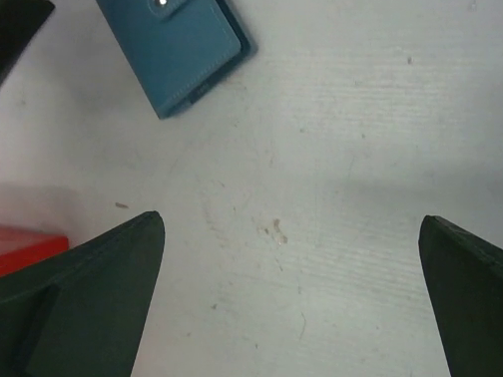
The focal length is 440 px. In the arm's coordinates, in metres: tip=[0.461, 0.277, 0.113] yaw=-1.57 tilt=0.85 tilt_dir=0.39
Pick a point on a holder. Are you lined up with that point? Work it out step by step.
Holder: at (171, 20)
Where the gripper would land if lowered vertically: (365, 184)
Offset right in the picture ≈ -0.112 m
Offset up in the picture ≈ 0.094 m
Picture right, in the arm's axes = (cos(yaw), sin(yaw)) = (cos(-1.57), sin(-1.57)) = (0.001, -1.000)
Picture up, in the arm's axes = (-sin(yaw), cos(yaw)) = (1.000, 0.001)
Move = offset right × picture right + offset up × picture up = -0.112 × (0.001, -1.000) + 0.094 × (1.000, 0.001) = (0.094, 0.112) m
Goal = tip + move = (0.461, 0.277) + (0.094, 0.112) = (0.555, 0.389) m
Length of the move = √(0.094² + 0.112²) = 0.146 m
Lined up (within 0.02 m)? 0.146 ≥ 0.02, so no
